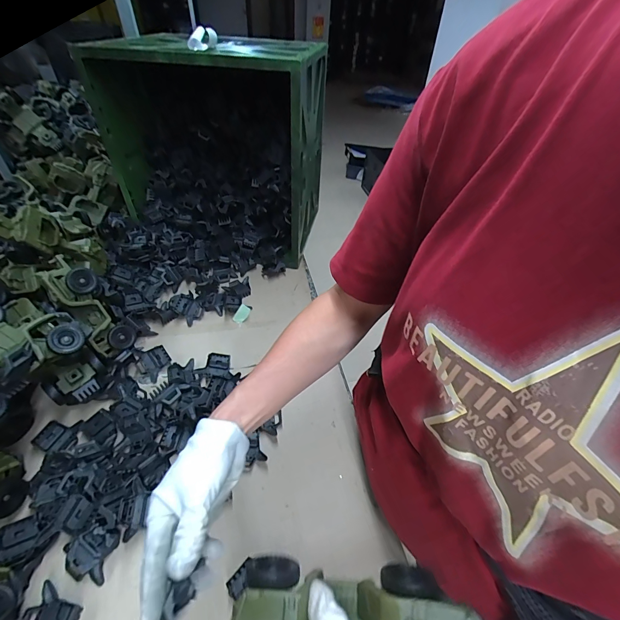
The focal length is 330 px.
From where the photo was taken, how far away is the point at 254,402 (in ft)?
1.13

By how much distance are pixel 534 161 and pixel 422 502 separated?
11.93 inches

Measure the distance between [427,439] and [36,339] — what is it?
1.684 feet

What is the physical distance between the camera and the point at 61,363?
50.4cm

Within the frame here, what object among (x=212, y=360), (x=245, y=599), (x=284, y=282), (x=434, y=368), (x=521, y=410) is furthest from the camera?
(x=284, y=282)

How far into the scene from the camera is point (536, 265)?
16.4 centimetres

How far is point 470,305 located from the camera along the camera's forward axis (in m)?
0.19

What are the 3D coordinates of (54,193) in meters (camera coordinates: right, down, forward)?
(-0.666, -0.303, 0.853)

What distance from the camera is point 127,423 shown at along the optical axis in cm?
48.7

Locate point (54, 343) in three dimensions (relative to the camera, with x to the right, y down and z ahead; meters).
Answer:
(-0.352, 0.046, 0.451)

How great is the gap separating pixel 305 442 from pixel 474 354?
0.39m

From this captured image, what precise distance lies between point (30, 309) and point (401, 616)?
62.7 cm

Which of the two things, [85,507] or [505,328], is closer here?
[505,328]

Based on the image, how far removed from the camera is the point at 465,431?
0.21 meters

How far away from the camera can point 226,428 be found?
0.32 m

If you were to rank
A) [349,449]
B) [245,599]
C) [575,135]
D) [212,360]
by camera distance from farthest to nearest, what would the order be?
[212,360] > [349,449] > [245,599] > [575,135]

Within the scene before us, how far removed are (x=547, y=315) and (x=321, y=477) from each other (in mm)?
419

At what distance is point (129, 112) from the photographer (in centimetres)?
77.7

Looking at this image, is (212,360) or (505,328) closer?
(505,328)

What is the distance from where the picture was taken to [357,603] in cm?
26.3

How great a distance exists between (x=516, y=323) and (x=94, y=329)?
606 mm

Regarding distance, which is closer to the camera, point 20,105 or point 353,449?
point 353,449

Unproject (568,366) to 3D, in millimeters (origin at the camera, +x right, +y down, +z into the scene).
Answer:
(126, 27, 160)
